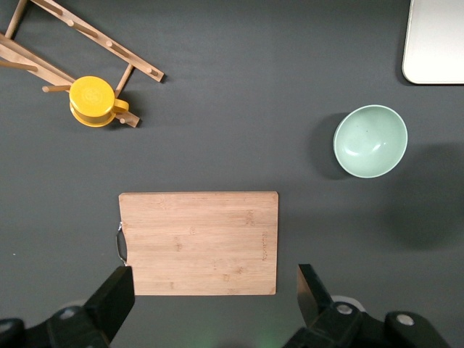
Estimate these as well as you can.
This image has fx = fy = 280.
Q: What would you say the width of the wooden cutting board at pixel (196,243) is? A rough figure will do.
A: 324 millimetres
